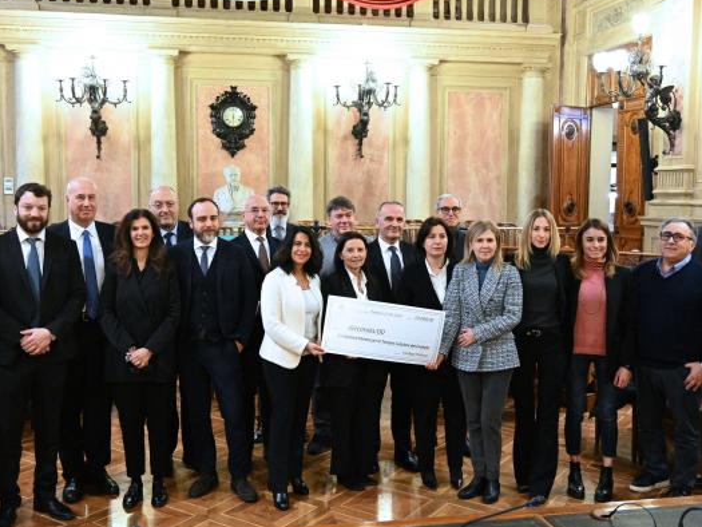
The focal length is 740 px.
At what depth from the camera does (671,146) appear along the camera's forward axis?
8117 mm

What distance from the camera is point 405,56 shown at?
10.2m

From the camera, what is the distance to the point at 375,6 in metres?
9.76

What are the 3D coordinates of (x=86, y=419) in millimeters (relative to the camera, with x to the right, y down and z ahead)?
(-1435, 844, 3971)

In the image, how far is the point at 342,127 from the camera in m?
10.4

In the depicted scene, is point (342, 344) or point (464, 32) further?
point (464, 32)

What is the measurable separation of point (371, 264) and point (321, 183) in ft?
20.7

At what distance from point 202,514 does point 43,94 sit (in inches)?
291

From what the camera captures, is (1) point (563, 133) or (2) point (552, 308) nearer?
(2) point (552, 308)

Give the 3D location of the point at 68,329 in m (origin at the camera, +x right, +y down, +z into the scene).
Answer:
(-1.40, 0.33, 3.62)

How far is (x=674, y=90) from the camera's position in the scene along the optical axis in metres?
8.01

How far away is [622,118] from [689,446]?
21.9 feet

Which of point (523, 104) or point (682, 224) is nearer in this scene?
point (682, 224)

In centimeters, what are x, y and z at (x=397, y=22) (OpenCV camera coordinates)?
(65, -335, 1027)

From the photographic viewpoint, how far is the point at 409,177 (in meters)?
10.5

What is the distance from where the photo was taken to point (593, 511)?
222 cm

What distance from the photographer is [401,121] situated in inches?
414

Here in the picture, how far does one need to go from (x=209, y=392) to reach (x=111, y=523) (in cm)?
83

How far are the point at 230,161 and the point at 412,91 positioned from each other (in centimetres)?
272

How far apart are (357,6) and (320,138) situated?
185 cm

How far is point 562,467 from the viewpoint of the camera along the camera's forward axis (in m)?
4.57
